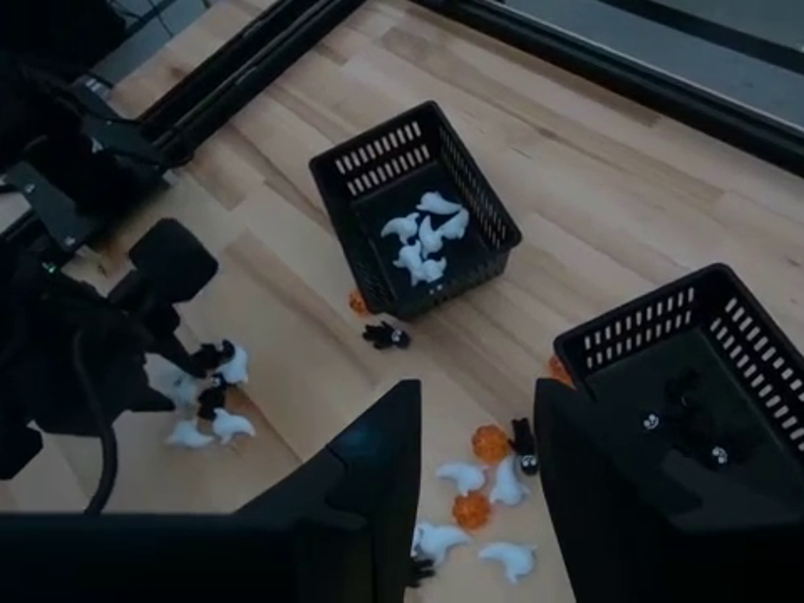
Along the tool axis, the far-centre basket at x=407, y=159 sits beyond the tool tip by 38.1 cm.
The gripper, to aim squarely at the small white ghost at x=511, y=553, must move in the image down.
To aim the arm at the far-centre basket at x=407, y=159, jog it 2.6 cm to the left and 0.5 cm up.
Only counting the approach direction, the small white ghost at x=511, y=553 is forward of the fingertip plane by 15.3 cm.
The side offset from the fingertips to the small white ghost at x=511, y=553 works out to 4.0 cm to the right.
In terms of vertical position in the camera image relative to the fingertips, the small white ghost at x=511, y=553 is further down.
